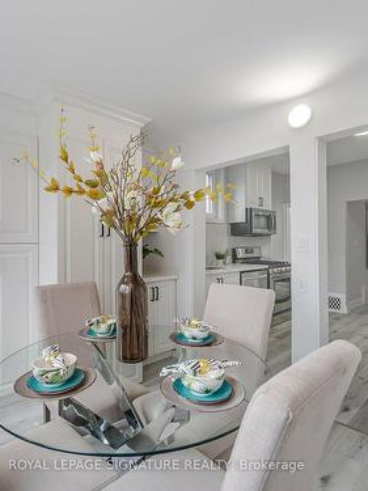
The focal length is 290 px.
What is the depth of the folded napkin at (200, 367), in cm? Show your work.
Edge pixels: (161, 370), (241, 363)
Physical size ~ 29.1 cm
Size in the image = sqrt((241 - 161)**2 + (370 - 363)**2) = 80 px
Distance = focal length * physical size / size in the image = 290 * 29.1 / 80 = 105.5 cm
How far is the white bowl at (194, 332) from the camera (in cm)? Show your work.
Edge pixels: (177, 329), (211, 331)
Physical size ~ 18.3 cm
Size in the image = sqrt((211 - 177)**2 + (331 - 329)**2) = 34 px
Distance = focal length * physical size / size in the image = 290 * 18.3 / 34 = 156.1 cm
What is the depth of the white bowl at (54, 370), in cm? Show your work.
Edge pixels: (31, 370), (77, 361)
Physical size ~ 17.3 cm
Size in the image = sqrt((77 - 31)**2 + (370 - 361)**2) = 47 px
Distance = focal length * physical size / size in the image = 290 * 17.3 / 47 = 106.7 cm
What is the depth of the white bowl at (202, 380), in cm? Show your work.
Edge pixels: (182, 384), (225, 376)
Physical size ~ 14.9 cm
Size in the image = sqrt((225 - 182)**2 + (384 - 376)**2) = 44 px
Distance = focal length * physical size / size in the image = 290 * 14.9 / 44 = 98.2 cm
